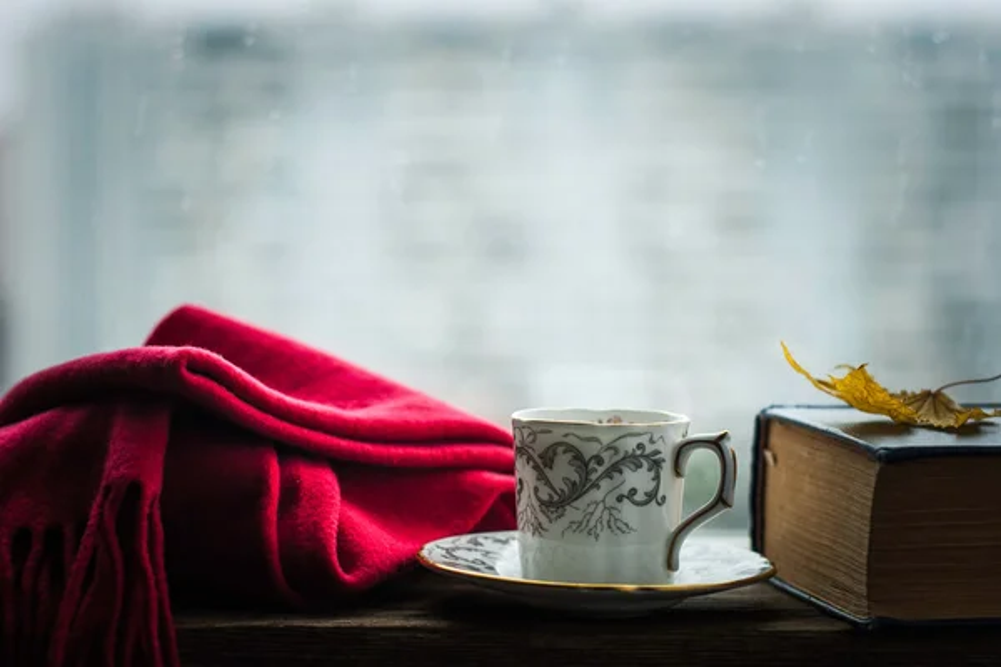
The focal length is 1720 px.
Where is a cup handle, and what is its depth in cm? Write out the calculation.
Pixel: (719, 496)
Opposite edges: (676, 571), (721, 432)
Apparent span = sqrt((721 - 676)^2 + (571 - 432)^2) = 146 px
True span ≈ 5.6 cm
Distance from the camera = focal length * true span / apparent span = 1720 * 5.6 / 146 = 66.0 cm
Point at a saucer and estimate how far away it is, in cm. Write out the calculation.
Pixel: (594, 597)
Opposite edges: (421, 564), (768, 577)
Apparent span = sqrt((768 - 421)^2 + (577 - 564)^2) = 347 px
True span ≈ 13.5 cm
Distance from the camera = focal length * true span / apparent span = 1720 * 13.5 / 347 = 66.9 cm
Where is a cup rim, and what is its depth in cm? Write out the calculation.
Pixel: (584, 422)
Opposite edges: (511, 414), (689, 419)
Apparent span = sqrt((689 - 511)^2 + (419 - 414)^2) = 178 px
True span ≈ 7.4 cm
Distance from the camera = focal length * true span / apparent span = 1720 * 7.4 / 178 = 71.5 cm
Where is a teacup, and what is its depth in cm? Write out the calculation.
Pixel: (608, 492)
Opposite edges: (518, 507), (736, 472)
Apparent span = sqrt((736 - 518)^2 + (507 - 472)^2) = 221 px
True span ≈ 8.5 cm
Distance from the camera = focal length * true span / apparent span = 1720 * 8.5 / 221 = 66.2 cm
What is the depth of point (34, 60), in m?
0.853
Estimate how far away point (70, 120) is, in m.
0.855
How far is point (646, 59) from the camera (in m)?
0.853
